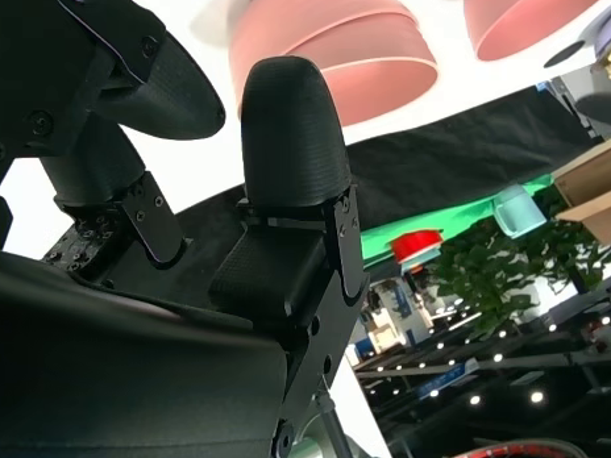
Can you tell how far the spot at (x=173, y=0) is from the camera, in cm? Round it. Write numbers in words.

Twenty-eight centimetres

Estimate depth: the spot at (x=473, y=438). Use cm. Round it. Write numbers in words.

Four hundred eighty-nine centimetres

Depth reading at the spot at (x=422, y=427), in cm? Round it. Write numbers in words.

Five hundred twenty centimetres

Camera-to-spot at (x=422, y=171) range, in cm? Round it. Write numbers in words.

Ninety-four centimetres

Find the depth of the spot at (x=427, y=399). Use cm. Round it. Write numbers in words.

Five hundred twenty-three centimetres

